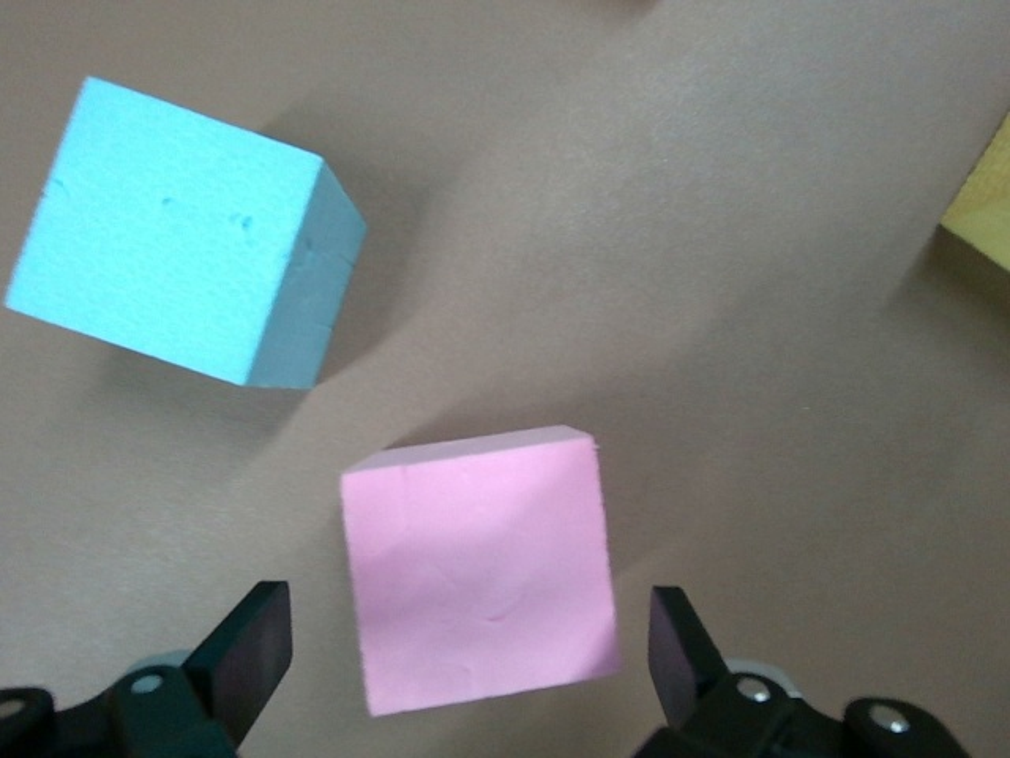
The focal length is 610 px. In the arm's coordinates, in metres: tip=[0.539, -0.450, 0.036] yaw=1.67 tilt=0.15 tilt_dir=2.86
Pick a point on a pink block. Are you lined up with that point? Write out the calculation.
Pink block: pixel (478, 567)
Going straight down, the gripper lands at: (471, 617)
Gap right in the picture ≈ 0.002 m
Gap up in the picture ≈ 0.017 m
Picture right, in the arm's axes = (cos(yaw), sin(yaw)) = (cos(1.67), sin(1.67)) = (-0.099, 0.995)
Picture up, in the arm's axes = (-sin(yaw), cos(yaw)) = (-0.995, -0.099)
Move = gap right × picture right + gap up × picture up = 0.002 × (-0.099, 0.995) + 0.017 × (-0.995, -0.099) = (-0.017, 0.000) m
New position = tip + move = (0.539, -0.450) + (-0.017, 0.000) = (0.522, -0.450) m
Length of the move = √((-0.017)² + 0.000²) = 0.017 m
Lined up (within 0.02 m)? 0.017 < 0.02, so yes
